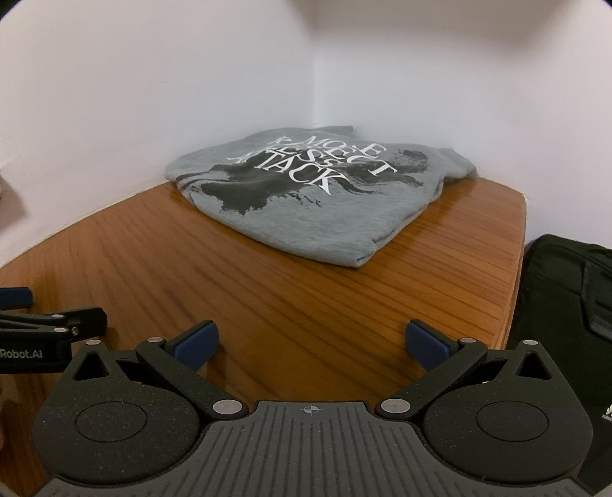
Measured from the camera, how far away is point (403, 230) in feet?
0.78

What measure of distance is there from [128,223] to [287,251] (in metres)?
0.19

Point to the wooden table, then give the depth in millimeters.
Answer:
(268, 291), 180 millimeters

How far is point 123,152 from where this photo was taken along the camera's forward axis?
30.4 centimetres

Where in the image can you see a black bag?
(566, 306)

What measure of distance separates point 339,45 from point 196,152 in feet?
1.05

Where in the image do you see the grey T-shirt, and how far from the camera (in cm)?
(306, 202), 24.1 cm

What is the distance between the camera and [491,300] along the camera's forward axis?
0.17 m

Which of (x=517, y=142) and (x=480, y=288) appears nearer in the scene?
(x=480, y=288)

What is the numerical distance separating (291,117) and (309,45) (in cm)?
15.2

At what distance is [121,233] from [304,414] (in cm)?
27.8

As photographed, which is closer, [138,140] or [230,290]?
[230,290]

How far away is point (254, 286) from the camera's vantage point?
18.4 cm

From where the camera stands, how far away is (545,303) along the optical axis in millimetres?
303

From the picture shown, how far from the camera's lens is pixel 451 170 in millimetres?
303

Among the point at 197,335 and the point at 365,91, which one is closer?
the point at 197,335

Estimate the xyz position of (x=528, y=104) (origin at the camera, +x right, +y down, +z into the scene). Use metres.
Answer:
(0.337, -0.237, 0.294)

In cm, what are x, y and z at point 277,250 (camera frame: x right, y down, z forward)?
(-2.4, -0.6, 21.7)

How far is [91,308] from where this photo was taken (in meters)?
0.13

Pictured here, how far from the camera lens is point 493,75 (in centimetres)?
29.1
